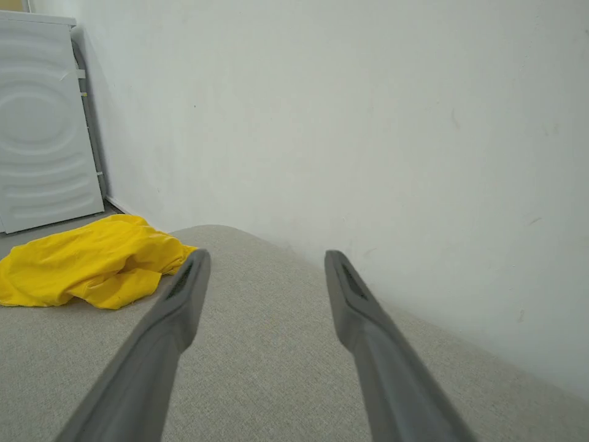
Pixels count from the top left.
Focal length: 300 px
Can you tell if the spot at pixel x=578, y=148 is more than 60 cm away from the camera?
No
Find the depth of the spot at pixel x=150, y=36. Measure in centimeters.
81.2 cm
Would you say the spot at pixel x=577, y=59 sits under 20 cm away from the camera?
No
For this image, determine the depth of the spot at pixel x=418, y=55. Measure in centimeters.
39.3 cm
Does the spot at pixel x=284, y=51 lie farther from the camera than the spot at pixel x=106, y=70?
No
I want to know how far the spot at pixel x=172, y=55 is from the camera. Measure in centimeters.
76.8 cm
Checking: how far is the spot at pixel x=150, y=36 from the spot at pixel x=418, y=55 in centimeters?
77.0 cm
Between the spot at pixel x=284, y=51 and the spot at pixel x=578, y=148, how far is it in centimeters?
43.3 cm
